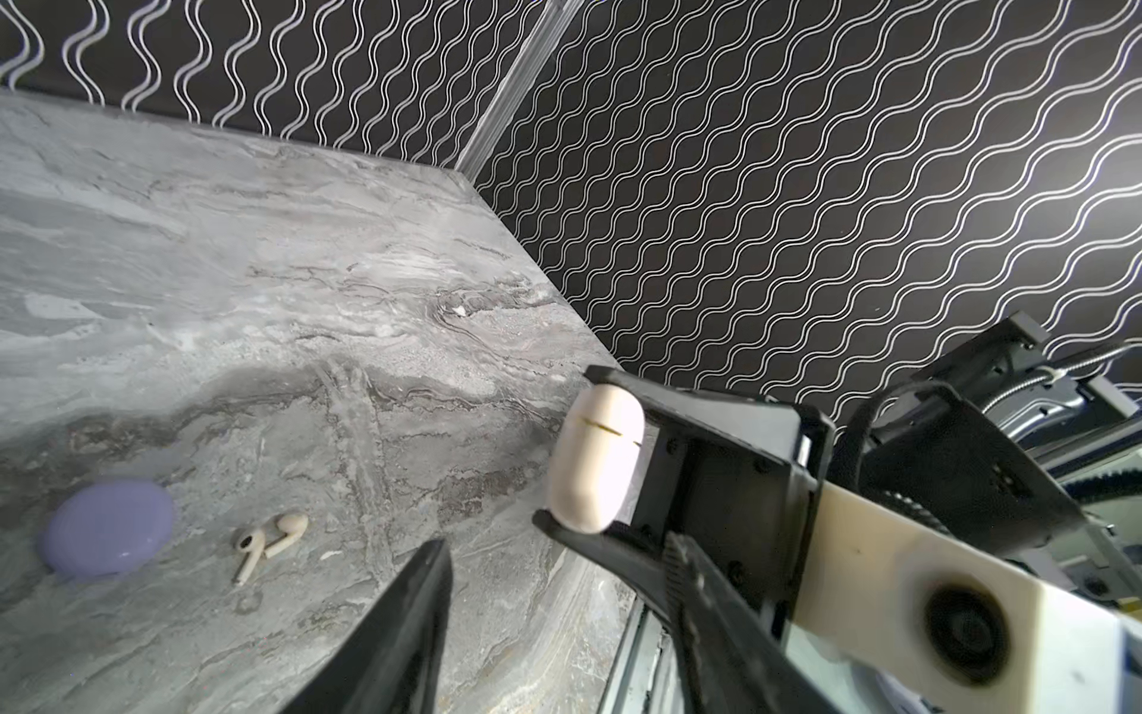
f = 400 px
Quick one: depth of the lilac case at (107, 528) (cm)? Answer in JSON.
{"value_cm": 21.8}
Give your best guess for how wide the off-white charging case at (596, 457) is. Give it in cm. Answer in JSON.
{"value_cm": 2.5}
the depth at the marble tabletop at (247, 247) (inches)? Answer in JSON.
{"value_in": 16.0}
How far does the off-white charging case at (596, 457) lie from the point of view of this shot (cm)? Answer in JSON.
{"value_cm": 11.6}
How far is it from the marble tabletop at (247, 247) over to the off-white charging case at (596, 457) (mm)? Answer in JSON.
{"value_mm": 454}
